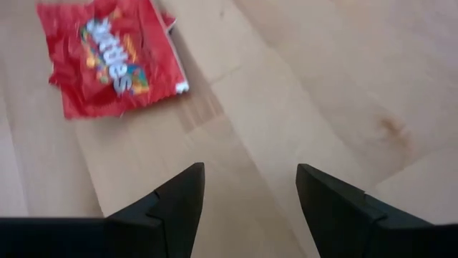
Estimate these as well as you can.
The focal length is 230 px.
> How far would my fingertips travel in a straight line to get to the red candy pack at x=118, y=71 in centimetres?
9.9 centimeters
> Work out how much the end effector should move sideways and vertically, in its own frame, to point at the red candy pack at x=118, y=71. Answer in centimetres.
left 7.8 centimeters, up 4.1 centimeters
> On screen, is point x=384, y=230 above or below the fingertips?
below
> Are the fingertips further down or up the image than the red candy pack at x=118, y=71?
down
